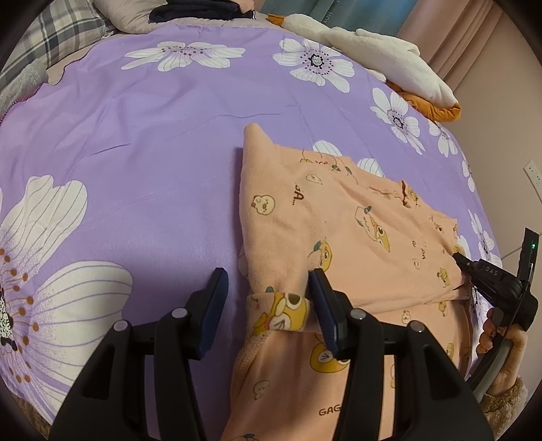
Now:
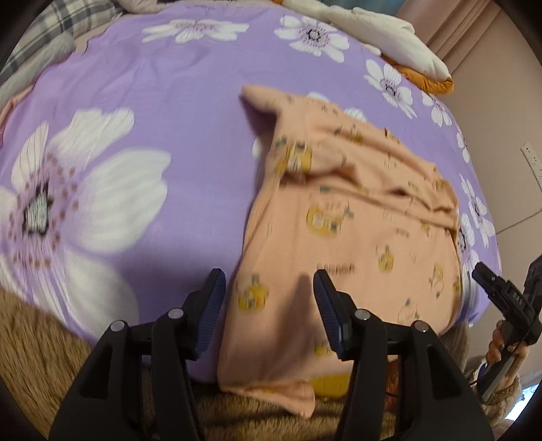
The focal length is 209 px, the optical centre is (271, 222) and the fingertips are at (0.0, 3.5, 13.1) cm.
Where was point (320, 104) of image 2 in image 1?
[331, 162]
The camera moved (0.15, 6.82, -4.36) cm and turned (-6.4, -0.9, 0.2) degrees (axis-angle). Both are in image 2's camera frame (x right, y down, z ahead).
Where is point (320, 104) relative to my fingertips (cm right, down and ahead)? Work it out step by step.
Same point in image 1: (331, 162)
Lens distortion: too large to triangulate
Depth ≈ 23.9 cm
Right of the camera ≈ 6.5 cm
Down from the camera ≈ -15.4 cm
From the fingertips = (right, down, depth) − fingertips = (6.5, -15.4, 23.9) − (0.0, 3.5, 13.1) = (6.5, -18.9, 10.8) cm
Is that point where the fingertips would close? no
